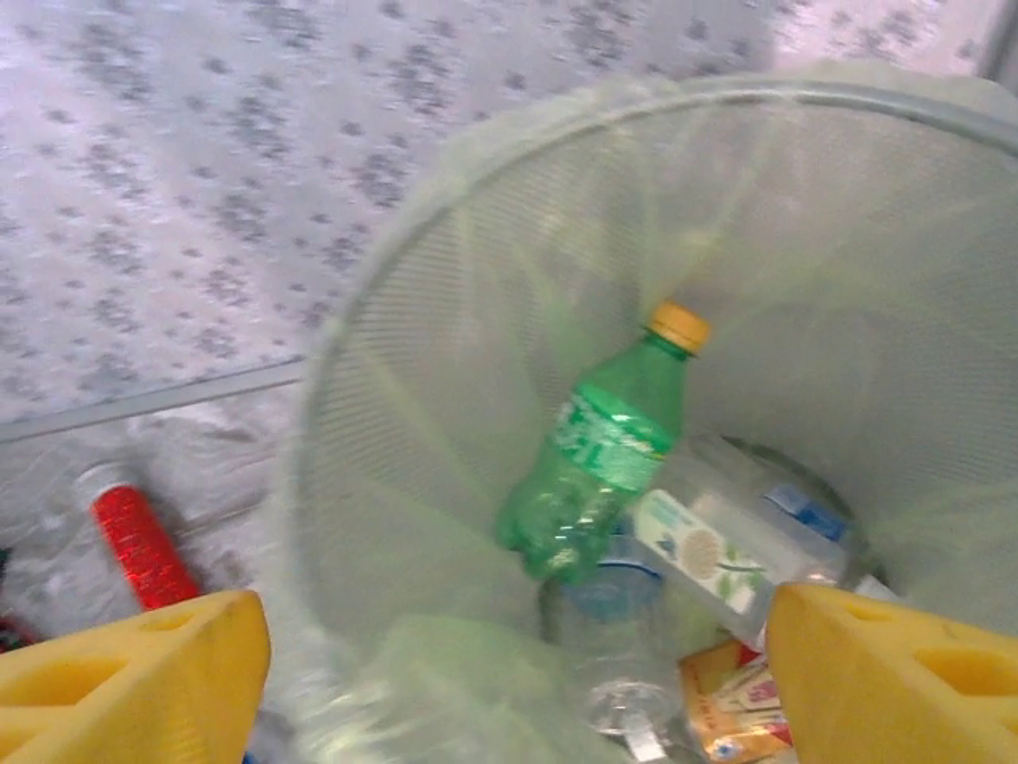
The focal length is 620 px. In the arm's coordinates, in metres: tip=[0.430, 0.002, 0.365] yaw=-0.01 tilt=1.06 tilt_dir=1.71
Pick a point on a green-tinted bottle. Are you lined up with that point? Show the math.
Green-tinted bottle: at (592, 462)
Where the gripper would land if lowered vertically: (658, 750)
Offset right in the picture ≈ -0.009 m
Offset up in the picture ≈ 0.123 m
Picture right, in the arm's axes = (cos(yaw), sin(yaw)) = (cos(-0.01), sin(-0.01)) = (1.000, -0.010)
Picture up, in the arm's axes = (-sin(yaw), cos(yaw)) = (0.010, 1.000)
Move = offset right × picture right + offset up × picture up = -0.009 × (1.000, -0.010) + 0.123 × (0.010, 1.000) = (-0.008, 0.123) m
Target = tip + move = (0.430, 0.002) + (-0.008, 0.123) = (0.422, 0.125) m
Distance to move = √((-0.008)² + 0.123²) = 0.123 m
Lined up (within 0.02 m)? 0.123 ≥ 0.02, so no
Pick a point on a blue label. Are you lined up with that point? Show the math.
Blue label: at (807, 511)
Where the gripper would land if lowered vertically: (658, 750)
Offset right in the picture ≈ 0.101 m
Offset up in the picture ≈ 0.112 m
Picture right, in the arm's axes = (cos(yaw), sin(yaw)) = (cos(-0.01), sin(-0.01)) = (1.000, -0.010)
Picture up, in the arm's axes = (-sin(yaw), cos(yaw)) = (0.010, 1.000)
Move = offset right × picture right + offset up × picture up = 0.101 × (1.000, -0.010) + 0.112 × (0.010, 1.000) = (0.102, 0.111) m
Target = tip + move = (0.430, 0.002) + (0.102, 0.111) = (0.532, 0.113) m
Distance to move = √(0.102² + 0.111²) = 0.151 m
Lined up (within 0.02 m)? 0.151 ≥ 0.02, so no
